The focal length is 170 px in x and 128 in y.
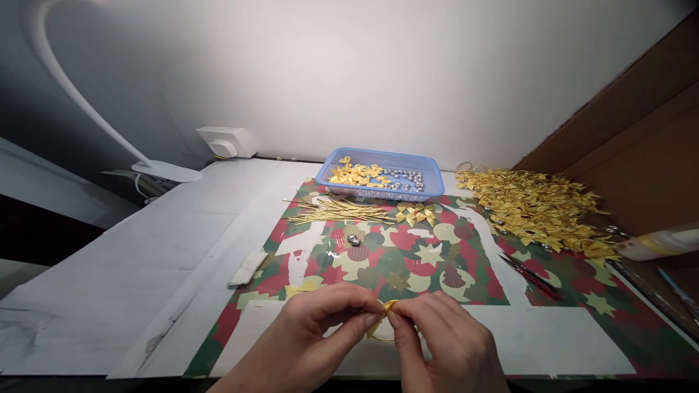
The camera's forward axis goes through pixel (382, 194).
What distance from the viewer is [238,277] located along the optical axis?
241 millimetres

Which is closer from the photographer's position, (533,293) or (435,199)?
(533,293)

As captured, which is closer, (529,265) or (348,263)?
(348,263)

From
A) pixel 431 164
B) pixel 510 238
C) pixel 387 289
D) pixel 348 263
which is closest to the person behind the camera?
pixel 387 289

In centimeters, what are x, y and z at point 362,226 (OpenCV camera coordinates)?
(-3.8, 8.1, 33.7)

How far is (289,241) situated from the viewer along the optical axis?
11.60 inches

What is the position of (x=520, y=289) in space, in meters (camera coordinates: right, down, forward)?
(0.218, 0.197, 0.274)

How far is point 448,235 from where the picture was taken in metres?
0.342

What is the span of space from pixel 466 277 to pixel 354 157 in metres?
0.425

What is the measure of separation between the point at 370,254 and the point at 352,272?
0.045 meters

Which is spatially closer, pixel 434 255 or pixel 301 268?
pixel 301 268

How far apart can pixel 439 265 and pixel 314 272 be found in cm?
20.0

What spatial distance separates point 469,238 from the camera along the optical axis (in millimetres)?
343

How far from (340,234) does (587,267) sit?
1.529 ft

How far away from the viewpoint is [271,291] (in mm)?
237

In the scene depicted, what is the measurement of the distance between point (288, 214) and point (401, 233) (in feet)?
0.736

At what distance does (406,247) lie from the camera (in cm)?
31.1

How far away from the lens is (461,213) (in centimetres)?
39.6

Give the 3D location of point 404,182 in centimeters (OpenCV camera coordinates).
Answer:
(5.8, -4.5, 45.5)

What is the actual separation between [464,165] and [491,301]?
0.426 m

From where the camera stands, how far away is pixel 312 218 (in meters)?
0.336

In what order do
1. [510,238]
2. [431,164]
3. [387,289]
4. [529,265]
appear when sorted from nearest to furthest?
1. [387,289]
2. [529,265]
3. [510,238]
4. [431,164]

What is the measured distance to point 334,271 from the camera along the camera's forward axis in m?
0.266
